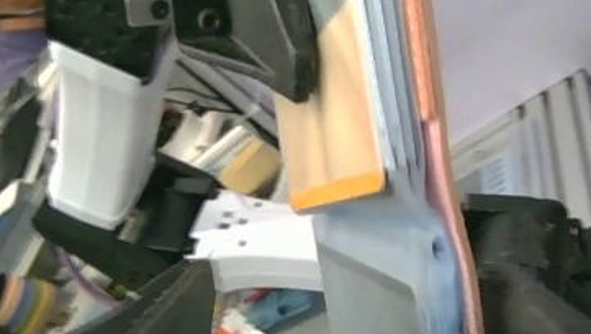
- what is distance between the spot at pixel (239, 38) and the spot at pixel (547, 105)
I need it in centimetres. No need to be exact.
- 58 cm
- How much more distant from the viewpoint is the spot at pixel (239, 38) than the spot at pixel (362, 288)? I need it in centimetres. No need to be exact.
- 5 cm
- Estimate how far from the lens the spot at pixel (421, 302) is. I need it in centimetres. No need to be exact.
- 12 cm
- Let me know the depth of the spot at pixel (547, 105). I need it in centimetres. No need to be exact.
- 71 cm
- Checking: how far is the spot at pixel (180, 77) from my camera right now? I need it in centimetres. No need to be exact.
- 76 cm
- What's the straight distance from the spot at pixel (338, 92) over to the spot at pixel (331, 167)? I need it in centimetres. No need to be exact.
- 2 cm
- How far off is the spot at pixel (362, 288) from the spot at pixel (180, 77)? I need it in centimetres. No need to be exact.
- 63 cm
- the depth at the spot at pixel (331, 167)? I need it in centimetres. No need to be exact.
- 15 cm
